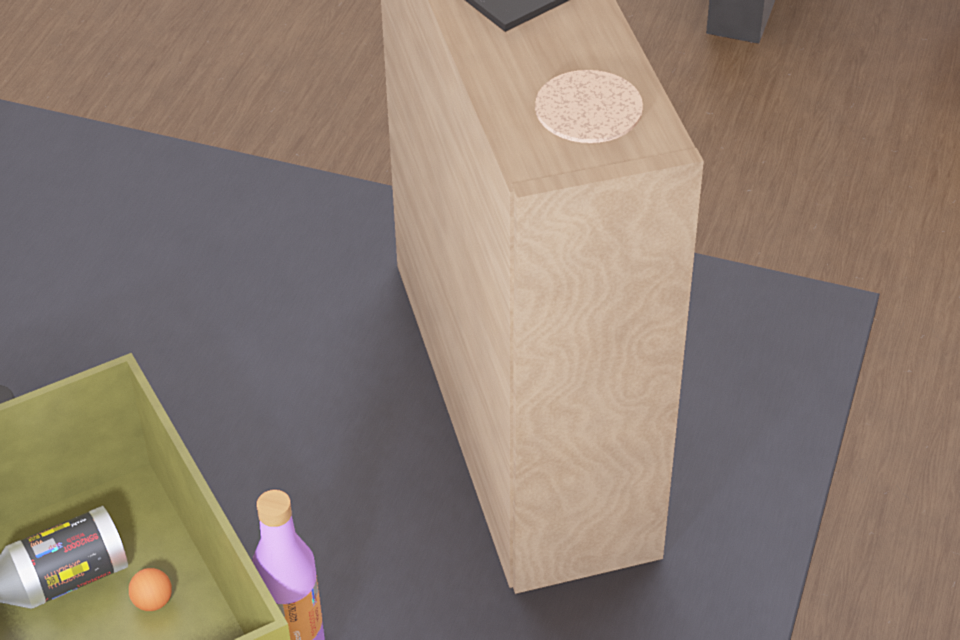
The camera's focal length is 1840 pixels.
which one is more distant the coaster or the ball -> the ball
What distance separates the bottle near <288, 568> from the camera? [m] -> 1.71 meters
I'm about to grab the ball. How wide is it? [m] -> 0.04 meters
